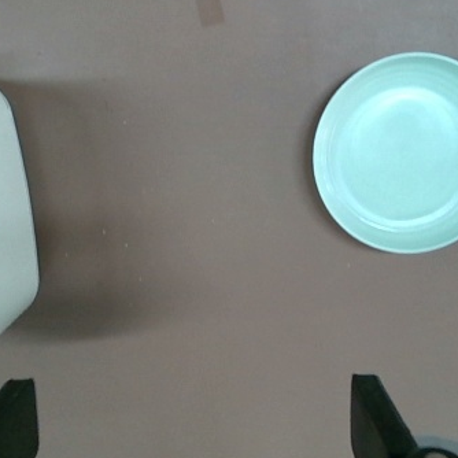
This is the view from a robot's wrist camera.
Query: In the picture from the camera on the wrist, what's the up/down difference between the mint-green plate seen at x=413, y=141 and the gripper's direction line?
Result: 76 millimeters up
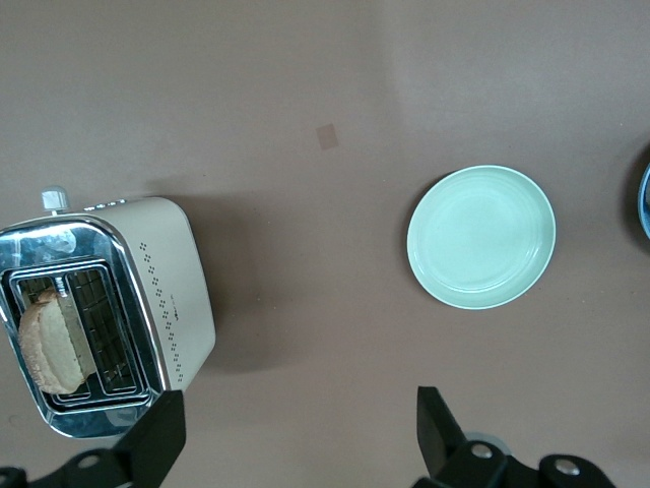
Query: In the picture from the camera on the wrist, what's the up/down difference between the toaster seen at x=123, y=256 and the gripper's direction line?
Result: 35 millimeters up
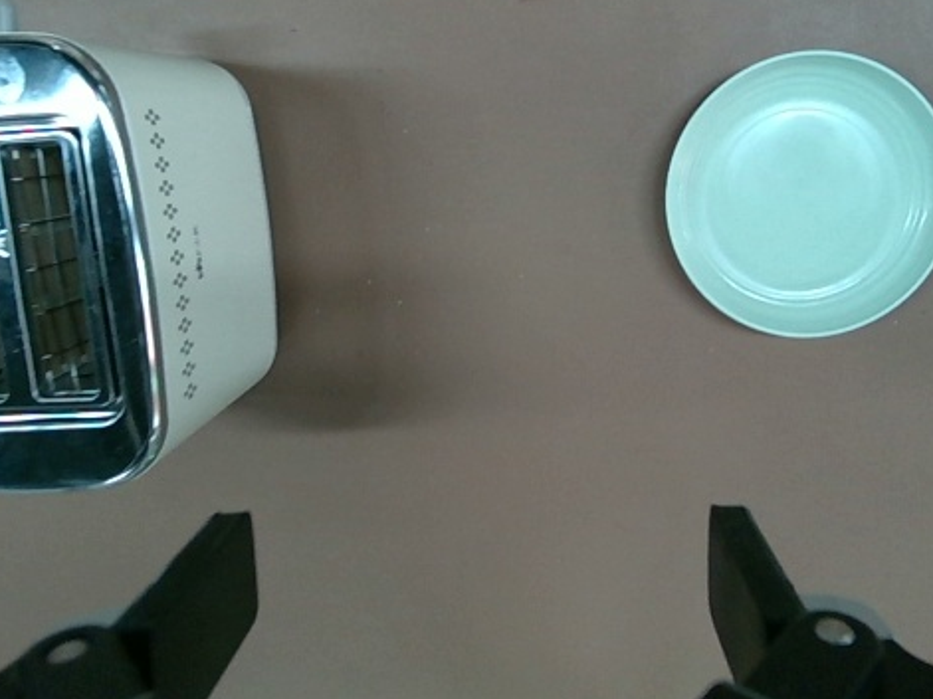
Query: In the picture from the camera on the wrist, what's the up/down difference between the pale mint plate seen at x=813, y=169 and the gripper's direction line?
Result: 76 millimeters up
